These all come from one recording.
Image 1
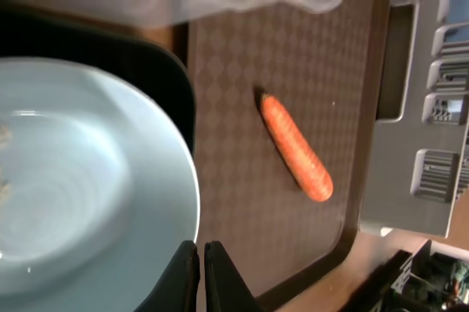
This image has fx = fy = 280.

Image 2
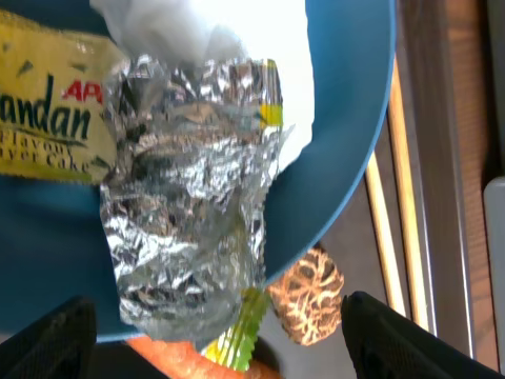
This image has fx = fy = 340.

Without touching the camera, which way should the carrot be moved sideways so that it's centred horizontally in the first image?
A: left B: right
A
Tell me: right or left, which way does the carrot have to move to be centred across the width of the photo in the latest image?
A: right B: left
A
